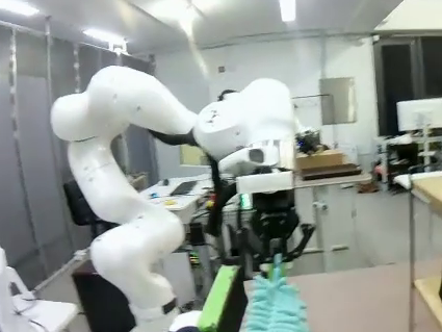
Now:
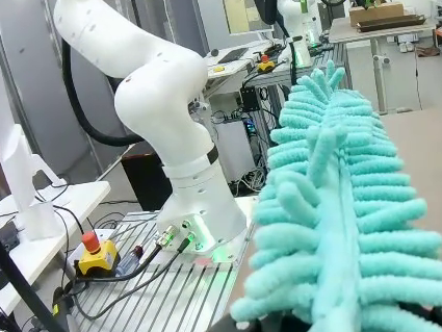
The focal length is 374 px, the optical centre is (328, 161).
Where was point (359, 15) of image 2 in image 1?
[303, 161]
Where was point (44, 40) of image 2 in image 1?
[7, 135]
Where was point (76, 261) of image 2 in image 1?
out of view
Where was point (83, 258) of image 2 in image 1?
out of view
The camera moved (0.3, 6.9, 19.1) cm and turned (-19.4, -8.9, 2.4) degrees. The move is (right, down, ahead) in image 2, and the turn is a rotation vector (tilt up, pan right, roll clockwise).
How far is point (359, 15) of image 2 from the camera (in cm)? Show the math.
Match in image 1: (303, 161)
Lens distortion: too large to triangulate
Depth by eye ≈ 216.7 cm
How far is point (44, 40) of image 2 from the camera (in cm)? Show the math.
Match in image 1: (7, 135)
Lens distortion: too large to triangulate
Depth by eye ≈ 248.1 cm
